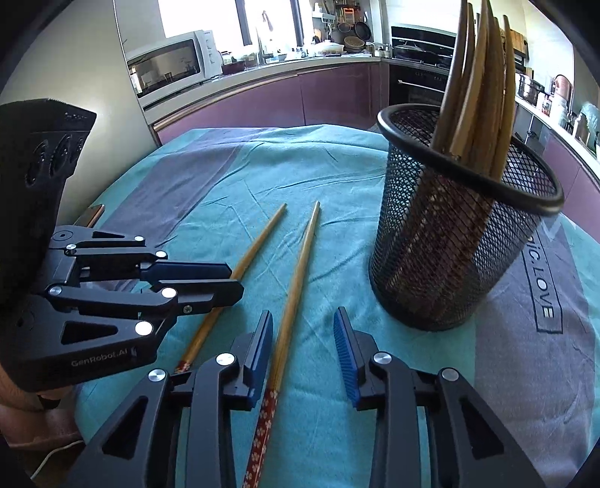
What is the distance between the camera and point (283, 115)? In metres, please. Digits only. 0.826
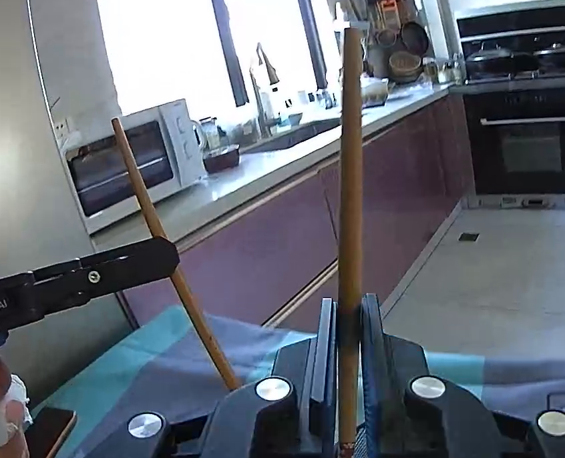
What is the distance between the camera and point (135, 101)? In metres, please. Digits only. 1.440
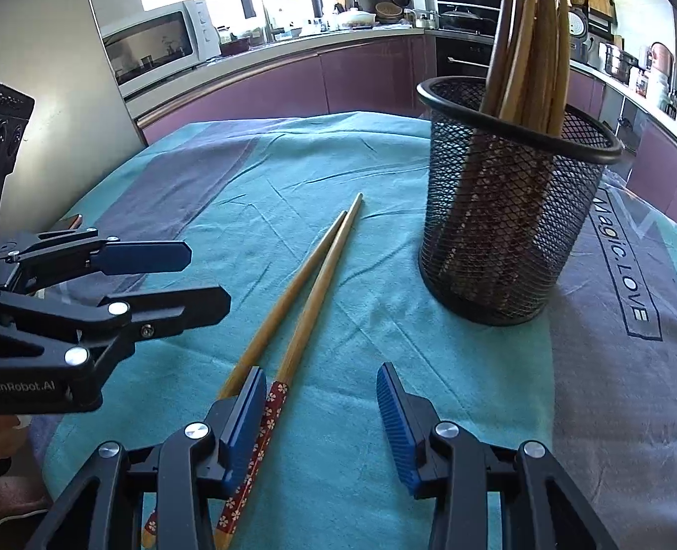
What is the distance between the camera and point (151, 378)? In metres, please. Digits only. 0.125
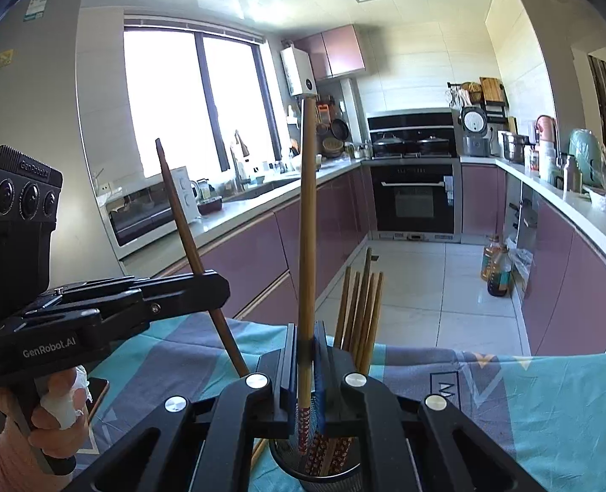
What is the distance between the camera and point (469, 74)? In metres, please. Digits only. 1.696
